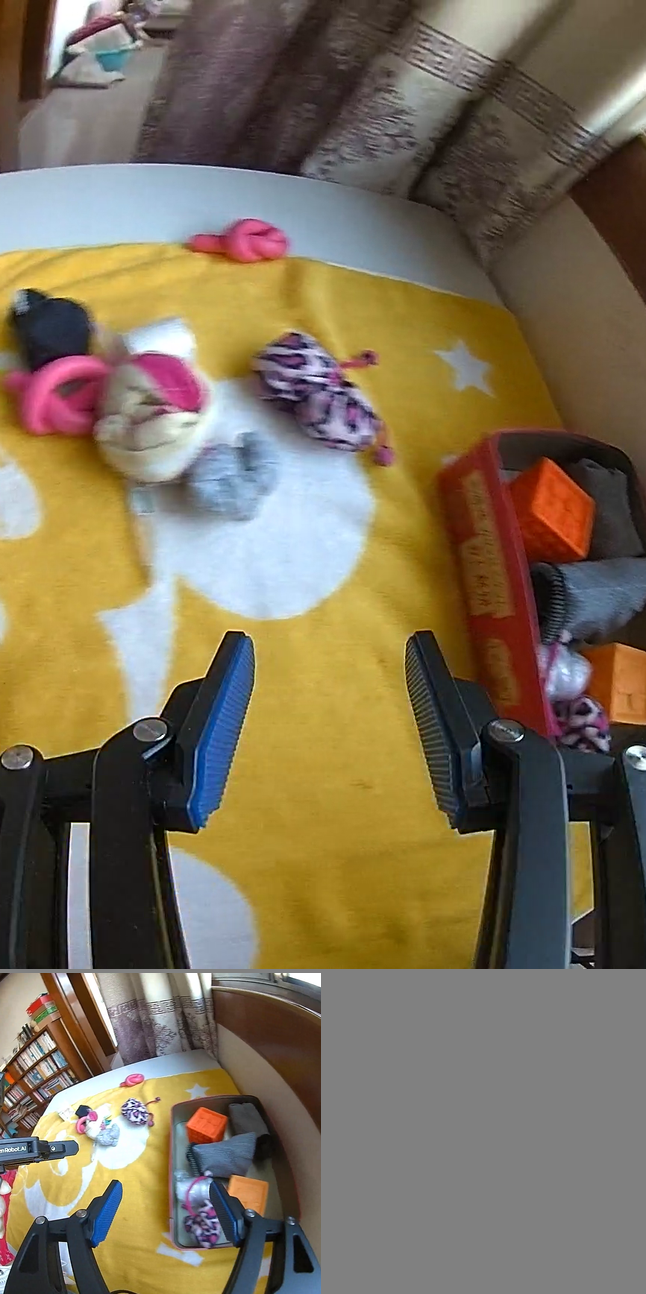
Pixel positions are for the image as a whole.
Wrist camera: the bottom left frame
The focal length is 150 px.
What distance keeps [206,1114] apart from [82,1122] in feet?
1.03

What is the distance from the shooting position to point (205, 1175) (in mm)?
204

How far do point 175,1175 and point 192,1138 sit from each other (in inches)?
2.66

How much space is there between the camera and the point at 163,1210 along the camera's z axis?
23.3 cm

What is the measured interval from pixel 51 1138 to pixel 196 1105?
429mm

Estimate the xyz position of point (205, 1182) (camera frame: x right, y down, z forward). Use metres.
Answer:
(0.061, 0.067, 0.198)

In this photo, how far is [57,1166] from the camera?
0.33 metres

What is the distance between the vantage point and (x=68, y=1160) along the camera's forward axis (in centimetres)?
34.2

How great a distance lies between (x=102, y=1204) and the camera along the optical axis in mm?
80

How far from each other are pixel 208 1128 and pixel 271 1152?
0.435 feet

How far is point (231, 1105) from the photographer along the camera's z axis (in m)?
0.26

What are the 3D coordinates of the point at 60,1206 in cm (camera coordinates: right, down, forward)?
(-22.7, 16.0, 26.3)

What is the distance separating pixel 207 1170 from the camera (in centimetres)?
20.5

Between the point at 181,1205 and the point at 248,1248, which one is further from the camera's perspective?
the point at 181,1205

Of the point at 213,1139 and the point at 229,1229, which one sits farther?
the point at 213,1139

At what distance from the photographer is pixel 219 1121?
0.23 meters

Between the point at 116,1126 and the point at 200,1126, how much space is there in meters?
0.20

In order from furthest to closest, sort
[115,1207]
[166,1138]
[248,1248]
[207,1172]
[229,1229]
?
1. [166,1138]
2. [207,1172]
3. [115,1207]
4. [229,1229]
5. [248,1248]

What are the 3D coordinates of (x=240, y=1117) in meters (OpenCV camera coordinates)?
(0.140, -0.029, 0.243)

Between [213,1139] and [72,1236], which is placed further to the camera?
[213,1139]

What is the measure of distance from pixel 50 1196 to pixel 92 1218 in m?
0.32

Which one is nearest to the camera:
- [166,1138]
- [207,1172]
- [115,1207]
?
[115,1207]

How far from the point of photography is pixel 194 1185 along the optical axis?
0.20 m
